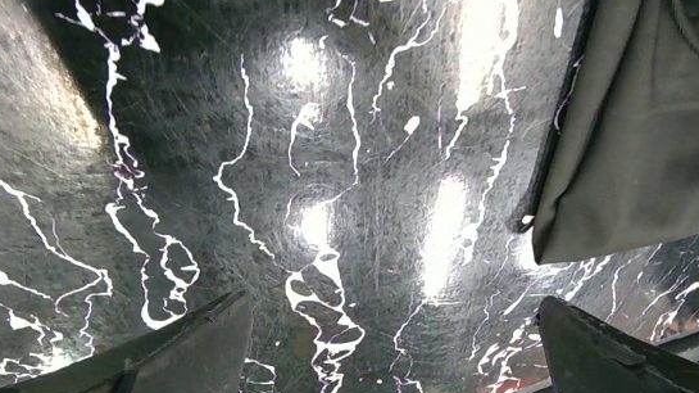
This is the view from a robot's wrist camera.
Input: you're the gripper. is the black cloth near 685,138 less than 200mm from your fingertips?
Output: Yes
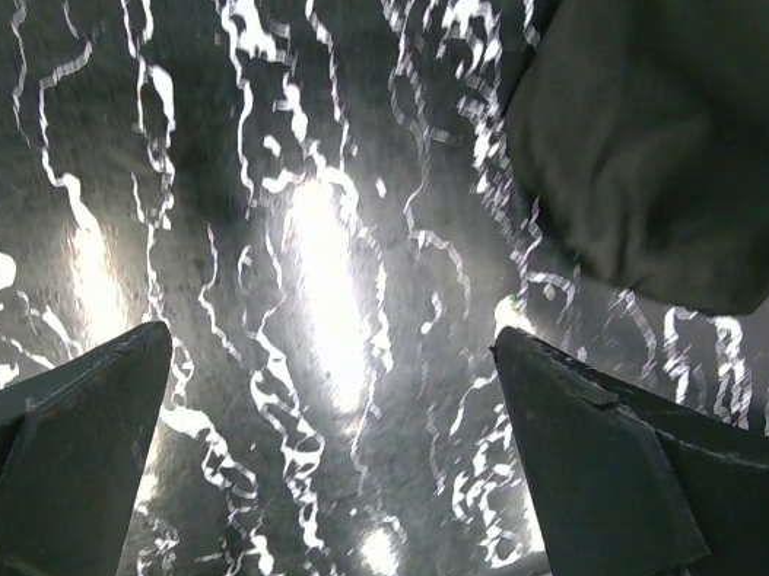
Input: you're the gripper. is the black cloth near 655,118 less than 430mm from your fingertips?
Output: Yes
